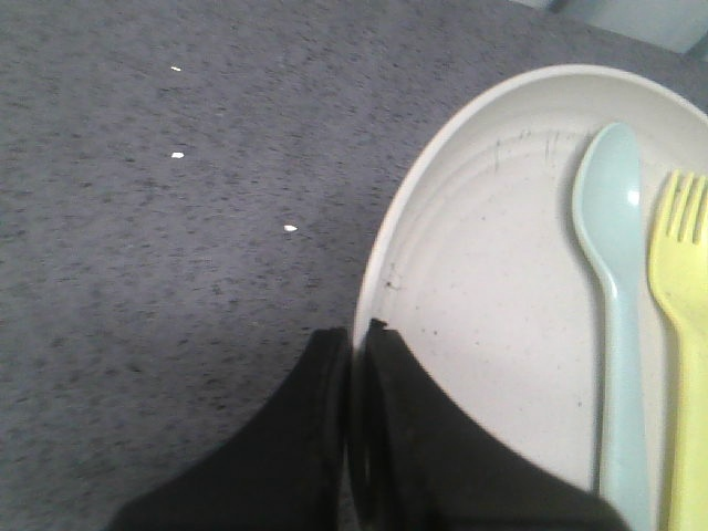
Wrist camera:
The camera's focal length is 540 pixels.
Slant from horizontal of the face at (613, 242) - 19 degrees
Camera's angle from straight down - 30 degrees
